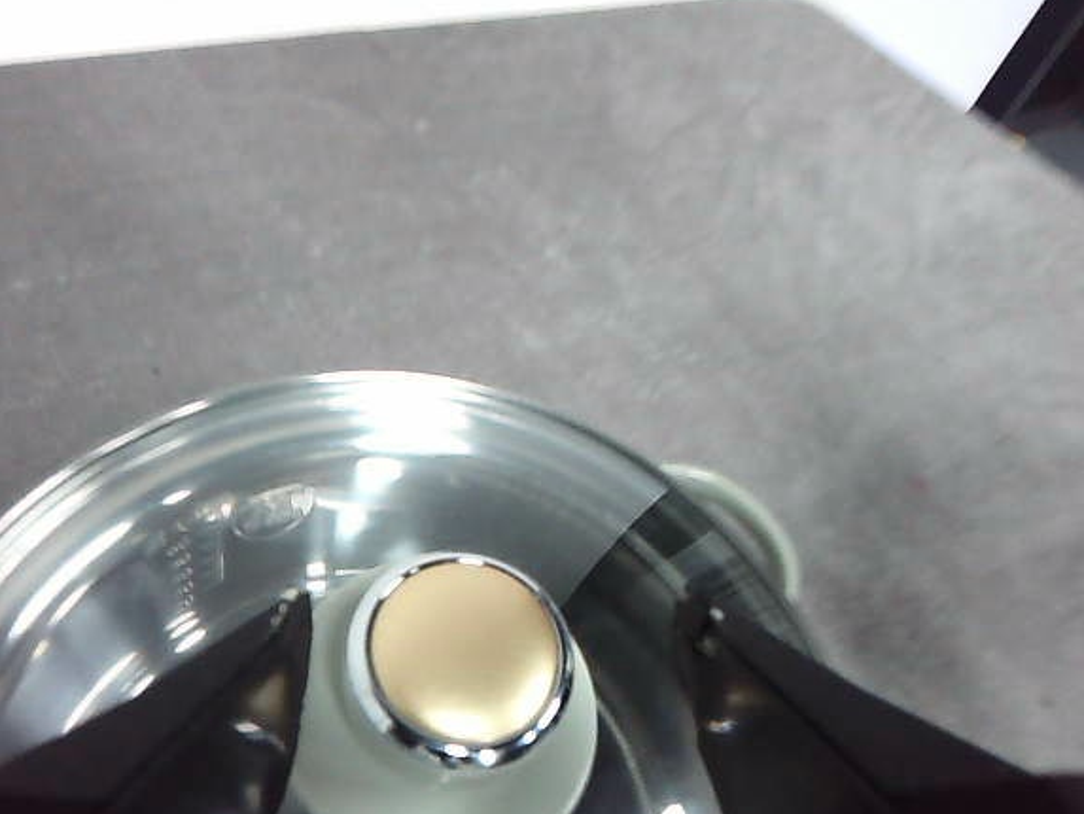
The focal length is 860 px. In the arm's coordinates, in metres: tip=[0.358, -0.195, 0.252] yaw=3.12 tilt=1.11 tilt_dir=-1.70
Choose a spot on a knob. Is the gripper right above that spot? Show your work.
Knob: pixel (466, 655)
Spot straight below the gripper: (455, 719)
Error right in the picture ≈ 0.002 m
Error up in the picture ≈ 0.012 m
Picture right, in the arm's axes = (cos(yaw), sin(yaw)) = (cos(3.12), sin(3.12)) = (-1.000, 0.022)
Picture up, in the arm's axes = (-sin(yaw), cos(yaw)) = (-0.022, -1.000)
Move = error right × picture right + error up × picture up = 0.002 × (-1.000, 0.022) + 0.012 × (-0.022, -1.000) = (-0.002, -0.012) m
Target = tip + move = (0.358, -0.195) + (-0.002, -0.012) = (0.356, -0.207) m
Length of the move = √((-0.002)² + (-0.012)²) = 0.012 m
Lined up (within 0.02 m)? 0.012 < 0.02, so yes
